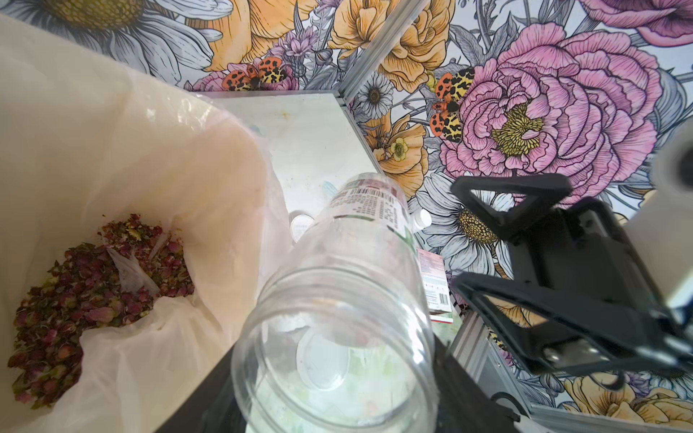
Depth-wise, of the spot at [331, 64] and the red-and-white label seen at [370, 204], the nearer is the red-and-white label seen at [370, 204].
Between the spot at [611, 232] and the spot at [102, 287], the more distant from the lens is the spot at [102, 287].
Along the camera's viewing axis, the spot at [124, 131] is 183 millimeters out.
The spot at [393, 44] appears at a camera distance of 650 millimeters.
